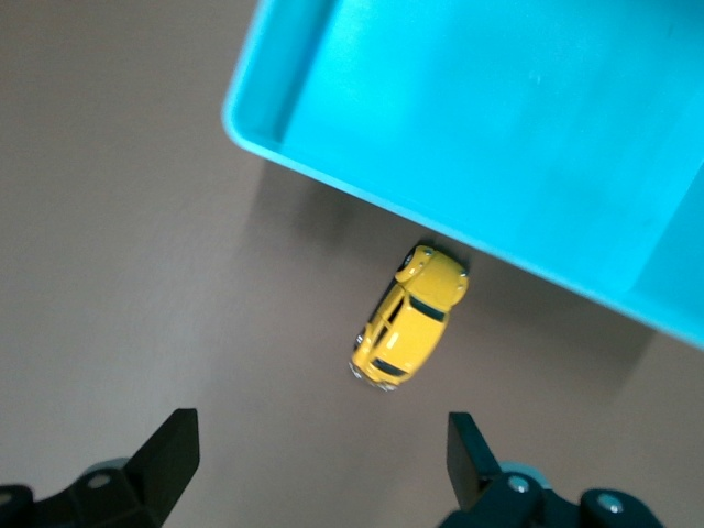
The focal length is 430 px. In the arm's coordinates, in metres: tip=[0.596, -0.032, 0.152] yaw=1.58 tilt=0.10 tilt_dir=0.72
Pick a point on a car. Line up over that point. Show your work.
Car: at (410, 320)
Where the gripper would land: (323, 304)
Offset right in the picture ≈ 0.060 m
Offset up in the picture ≈ -0.005 m
Picture right, in the arm's axes = (cos(yaw), sin(yaw)) = (cos(1.58), sin(1.58)) = (-0.009, 1.000)
Picture up, in the arm's axes = (-sin(yaw), cos(yaw)) = (-1.000, -0.009)
Move = offset right · picture right + offset up · picture up = 0.060 · (-0.009, 1.000) + (-0.005) · (-1.000, -0.009) = (0.004, 0.060) m
Goal = tip + move = (0.596, -0.032) + (0.004, 0.060) = (0.600, 0.028) m
Distance to move = √(0.004² + 0.060²) = 0.060 m
Already lined up (within 0.02 m)? 0.060 ≥ 0.02, so no
